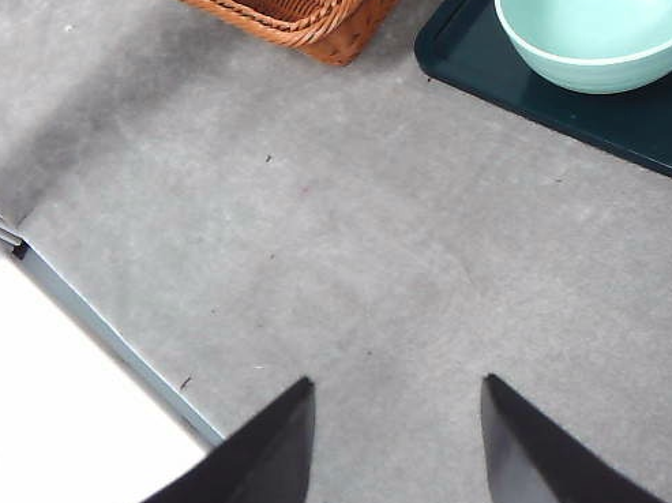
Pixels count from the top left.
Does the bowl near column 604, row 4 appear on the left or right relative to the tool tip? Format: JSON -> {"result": "right"}
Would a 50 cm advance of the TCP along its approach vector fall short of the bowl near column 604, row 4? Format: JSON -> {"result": false}
